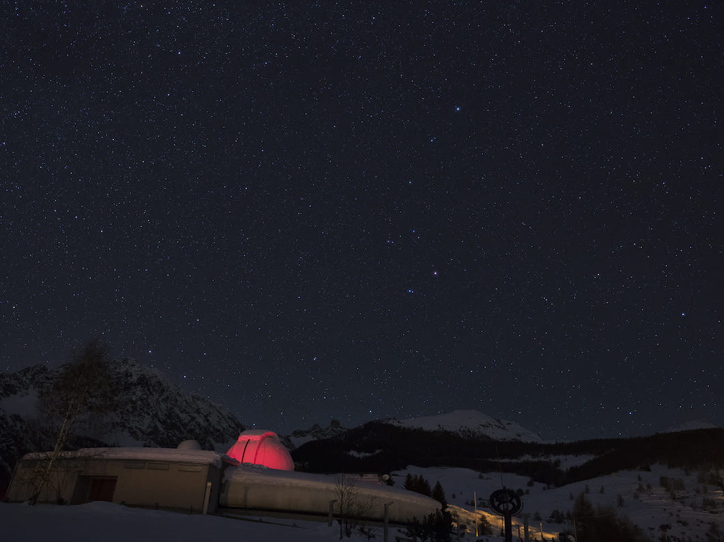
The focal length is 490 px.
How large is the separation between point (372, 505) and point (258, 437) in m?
11.2

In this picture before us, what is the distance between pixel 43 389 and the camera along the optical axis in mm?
26153

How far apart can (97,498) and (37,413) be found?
20.5 feet

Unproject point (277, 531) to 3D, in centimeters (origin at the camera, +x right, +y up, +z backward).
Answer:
(-301, -924, -1740)

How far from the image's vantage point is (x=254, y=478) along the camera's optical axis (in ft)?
83.9

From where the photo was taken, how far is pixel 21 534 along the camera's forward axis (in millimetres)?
10178

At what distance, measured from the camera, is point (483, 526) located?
156ft

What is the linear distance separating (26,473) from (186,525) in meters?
19.0

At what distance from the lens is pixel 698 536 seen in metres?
42.3

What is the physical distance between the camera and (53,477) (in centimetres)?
2599

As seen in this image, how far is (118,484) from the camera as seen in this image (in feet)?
79.6

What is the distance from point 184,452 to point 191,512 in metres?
2.79

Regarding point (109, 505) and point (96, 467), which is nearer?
point (109, 505)

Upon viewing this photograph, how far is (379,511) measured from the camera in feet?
87.8

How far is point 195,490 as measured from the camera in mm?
23200

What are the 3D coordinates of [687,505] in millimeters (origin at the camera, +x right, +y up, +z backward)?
(34631, -24911, -52399)

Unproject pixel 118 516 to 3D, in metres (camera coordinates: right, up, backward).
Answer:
(-7.28, -7.34, -14.64)

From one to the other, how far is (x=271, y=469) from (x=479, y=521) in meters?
35.3

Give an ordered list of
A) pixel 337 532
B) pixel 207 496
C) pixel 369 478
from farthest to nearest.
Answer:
pixel 369 478
pixel 207 496
pixel 337 532

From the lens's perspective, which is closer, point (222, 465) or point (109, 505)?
point (109, 505)

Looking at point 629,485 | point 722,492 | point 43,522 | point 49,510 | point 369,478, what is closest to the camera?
point 43,522

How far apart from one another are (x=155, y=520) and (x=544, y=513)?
2436 inches

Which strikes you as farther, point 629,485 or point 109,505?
point 629,485
